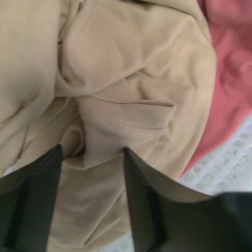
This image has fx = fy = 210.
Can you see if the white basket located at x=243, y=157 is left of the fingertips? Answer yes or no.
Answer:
no
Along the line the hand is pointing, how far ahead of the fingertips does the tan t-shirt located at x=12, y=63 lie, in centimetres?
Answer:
roughly 2.1 cm
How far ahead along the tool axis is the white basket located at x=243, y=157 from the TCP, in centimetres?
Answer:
roughly 0.9 cm
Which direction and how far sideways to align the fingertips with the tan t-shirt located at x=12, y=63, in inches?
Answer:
1.8 in left
